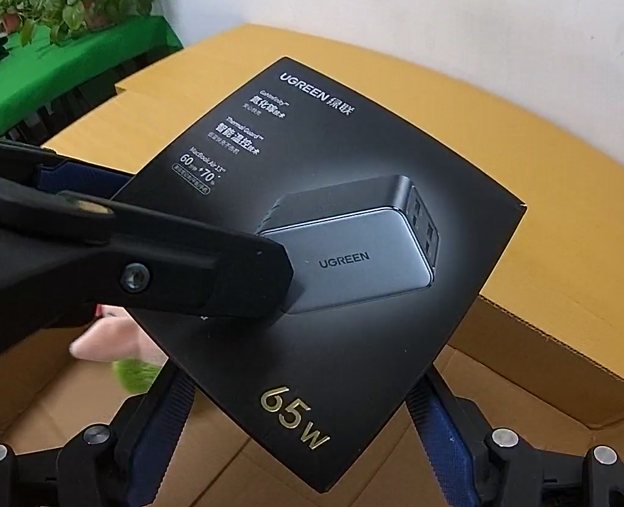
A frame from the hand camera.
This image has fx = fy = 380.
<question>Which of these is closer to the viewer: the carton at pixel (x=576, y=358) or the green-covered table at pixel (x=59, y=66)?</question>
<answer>carton</answer>
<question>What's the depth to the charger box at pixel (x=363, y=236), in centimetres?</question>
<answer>9.7</answer>
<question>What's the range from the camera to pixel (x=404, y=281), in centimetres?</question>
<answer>9.7</answer>
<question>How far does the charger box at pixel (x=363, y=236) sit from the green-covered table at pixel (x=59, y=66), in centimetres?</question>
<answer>114.4</answer>
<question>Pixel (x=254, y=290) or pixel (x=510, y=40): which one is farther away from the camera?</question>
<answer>pixel (x=510, y=40)</answer>
